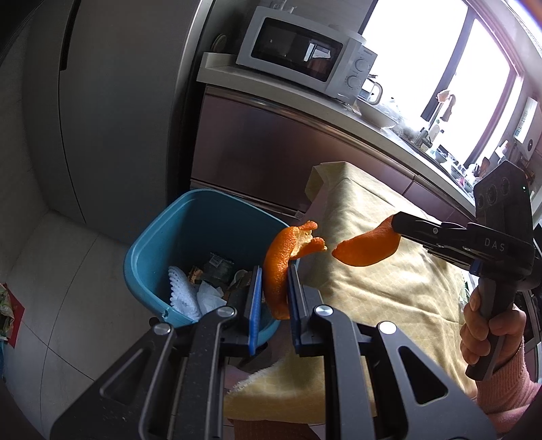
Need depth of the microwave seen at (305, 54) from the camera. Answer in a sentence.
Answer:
As far as I can tell, the microwave seen at (305, 54) is 0.521 m from the camera.
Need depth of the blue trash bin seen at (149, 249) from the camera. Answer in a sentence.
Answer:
As far as I can tell, the blue trash bin seen at (149, 249) is 0.228 m from the camera.
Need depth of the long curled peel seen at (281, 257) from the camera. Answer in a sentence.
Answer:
As far as I can tell, the long curled peel seen at (281, 257) is 0.123 m from the camera.
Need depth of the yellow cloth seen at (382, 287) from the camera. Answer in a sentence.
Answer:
As far as I can tell, the yellow cloth seen at (382, 287) is 0.211 m from the camera.
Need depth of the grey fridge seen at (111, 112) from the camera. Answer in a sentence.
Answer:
As far as I can tell, the grey fridge seen at (111, 112) is 0.389 m from the camera.
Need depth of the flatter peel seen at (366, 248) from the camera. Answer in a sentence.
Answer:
As far as I can tell, the flatter peel seen at (366, 248) is 0.162 m from the camera.
